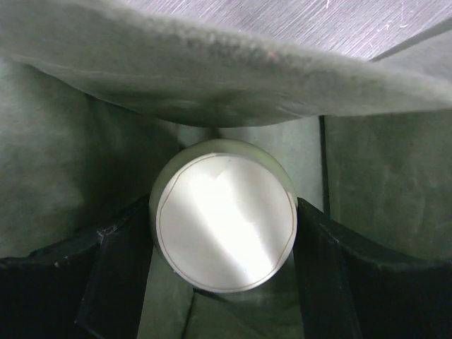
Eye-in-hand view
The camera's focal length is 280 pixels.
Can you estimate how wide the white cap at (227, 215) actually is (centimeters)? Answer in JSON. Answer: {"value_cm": 5.9}
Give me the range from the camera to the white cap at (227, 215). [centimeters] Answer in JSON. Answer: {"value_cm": 11.2}
